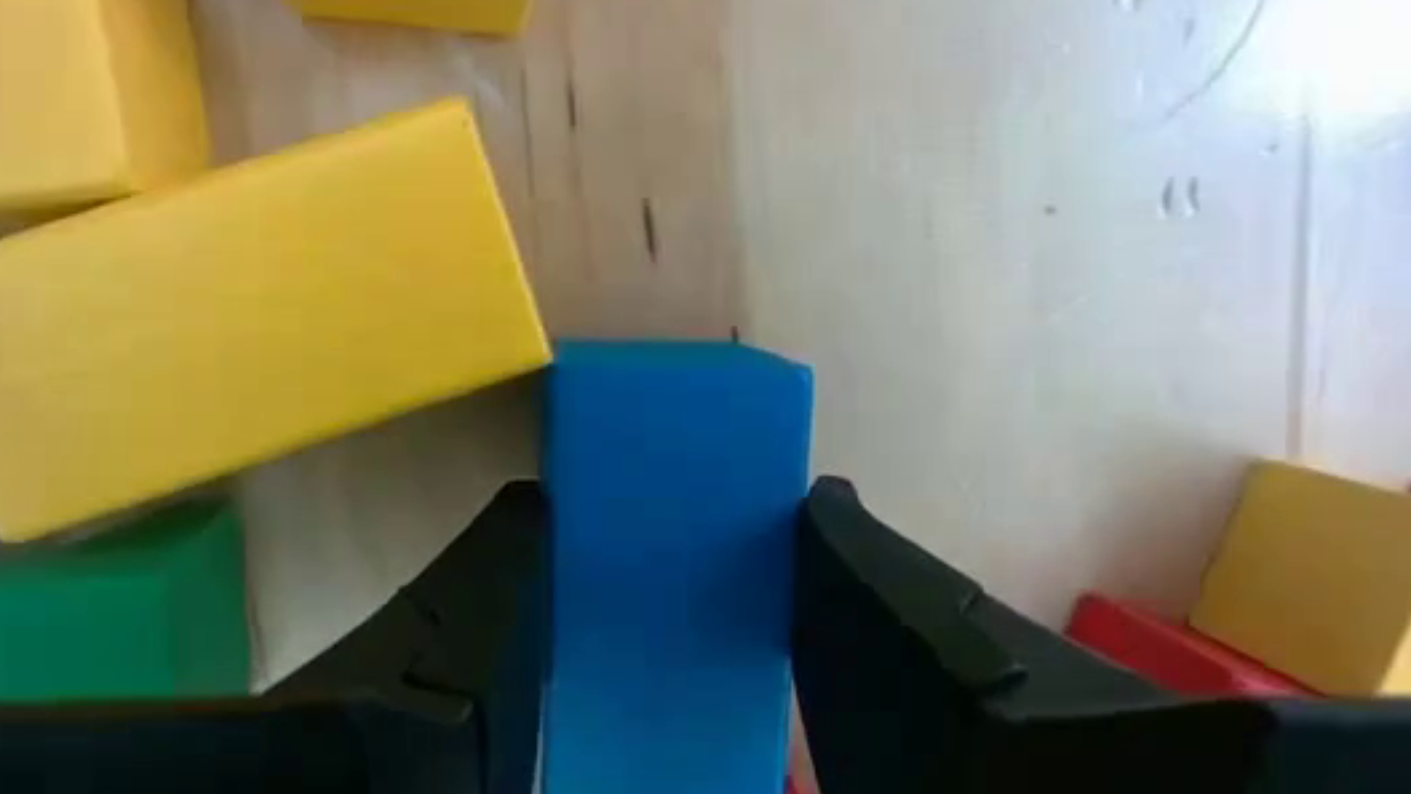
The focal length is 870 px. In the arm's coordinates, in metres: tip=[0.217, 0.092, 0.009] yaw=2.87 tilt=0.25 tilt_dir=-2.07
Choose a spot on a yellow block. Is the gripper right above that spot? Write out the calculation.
Yellow block: at (231, 316)
Spot straight below the gripper: (682, 529)
Error right in the picture ≈ -0.050 m
Error up in the picture ≈ 0.027 m
Picture right, in the arm's axes = (cos(yaw), sin(yaw)) = (cos(2.87), sin(2.87)) = (-0.963, 0.268)
Picture up, in the arm's axes = (-sin(yaw), cos(yaw)) = (-0.268, -0.963)
Move = error right · picture right + error up · picture up = -0.050 · (-0.963, 0.268) + 0.027 · (-0.268, -0.963) = (0.041, -0.039) m
Target = tip + move = (0.217, 0.092) + (0.041, -0.039) = (0.258, 0.053) m
Length of the move = √(0.041² + (-0.039)²) = 0.057 m
Lined up (within 0.02 m)? 0.057 ≥ 0.02, so no
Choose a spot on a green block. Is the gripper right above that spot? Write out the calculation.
Green block: at (100, 618)
Spot straight below the gripper: (682, 529)
Error right in the picture ≈ -0.066 m
Error up in the picture ≈ -0.006 m
Picture right, in the arm's axes = (cos(yaw), sin(yaw)) = (cos(2.87), sin(2.87)) = (-0.963, 0.268)
Picture up, in the arm's axes = (-sin(yaw), cos(yaw)) = (-0.268, -0.963)
Move = error right · picture right + error up · picture up = -0.066 · (-0.963, 0.268) + (-0.006) · (-0.268, -0.963) = (0.065, -0.012) m
Target = tip + move = (0.217, 0.092) + (0.065, -0.012) = (0.282, 0.080) m
Length of the move = √(0.065² + (-0.012)²) = 0.066 m
Lined up (within 0.02 m)? 0.066 ≥ 0.02, so no
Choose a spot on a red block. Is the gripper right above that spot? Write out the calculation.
Red block: at (1150, 645)
Spot straight below the gripper: (682, 529)
Error right in the picture ≈ 0.069 m
Error up in the picture ≈ -0.021 m
Picture right, in the arm's axes = (cos(yaw), sin(yaw)) = (cos(2.87), sin(2.87)) = (-0.963, 0.268)
Picture up, in the arm's axes = (-sin(yaw), cos(yaw)) = (-0.268, -0.963)
Move = error right · picture right + error up · picture up = 0.069 · (-0.963, 0.268) + (-0.021) · (-0.268, -0.963) = (-0.061, 0.039) m
Target = tip + move = (0.217, 0.092) + (-0.061, 0.039) = (0.156, 0.131) m
Length of the move = √((-0.061)² + 0.039²) = 0.072 m
Lined up (within 0.02 m)? 0.072 ≥ 0.02, so no
